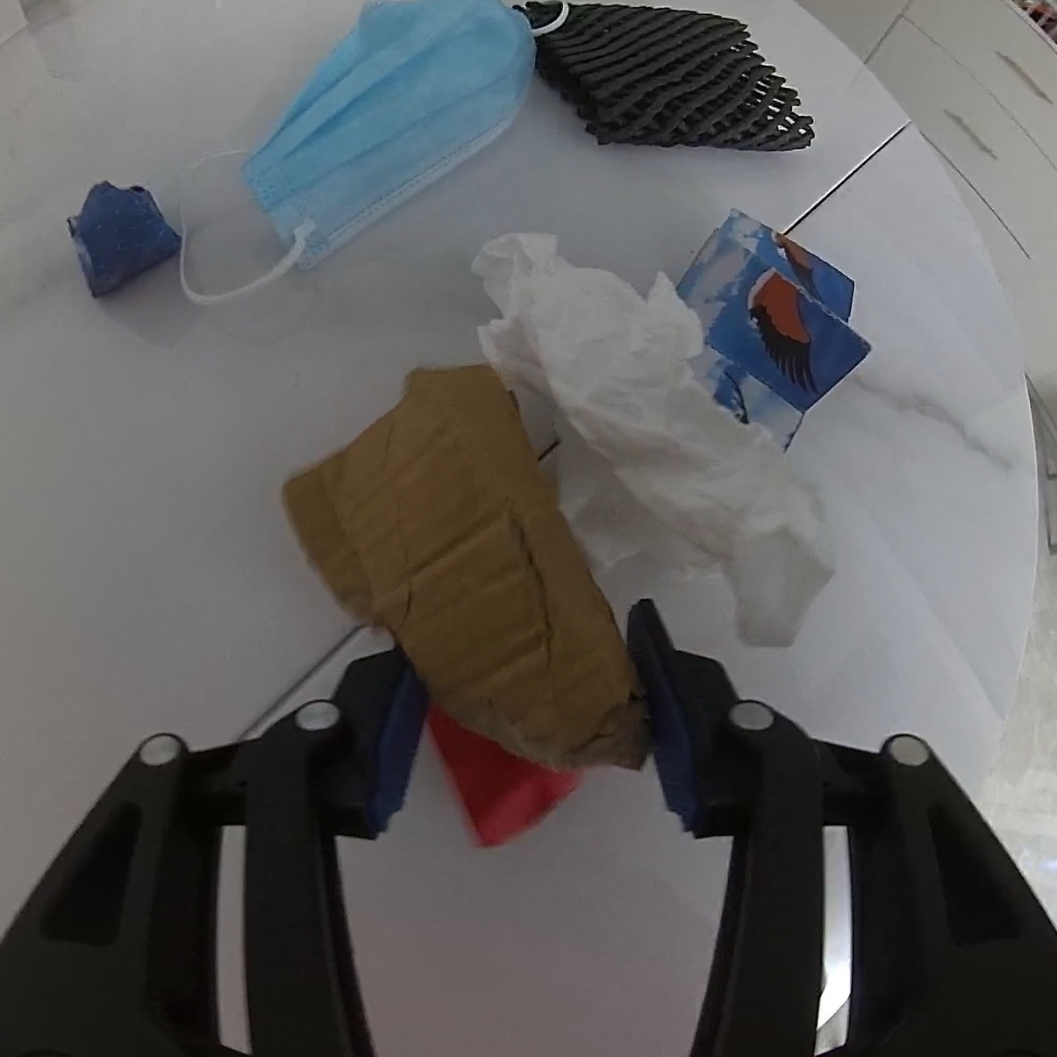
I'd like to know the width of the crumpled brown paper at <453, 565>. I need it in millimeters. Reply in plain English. The width of the crumpled brown paper at <453, 565> is 35 mm.
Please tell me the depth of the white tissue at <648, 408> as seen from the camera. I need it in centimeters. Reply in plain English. The distance between the lens and the white tissue at <648, 408> is 8.9 cm.
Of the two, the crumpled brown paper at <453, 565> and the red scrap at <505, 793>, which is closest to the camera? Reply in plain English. Of the two, the crumpled brown paper at <453, 565> and the red scrap at <505, 793>, the one nearest the camera is the crumpled brown paper.
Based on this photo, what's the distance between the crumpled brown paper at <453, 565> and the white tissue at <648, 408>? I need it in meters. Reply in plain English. Between the crumpled brown paper at <453, 565> and the white tissue at <648, 408>, the distance is 0.041 m.
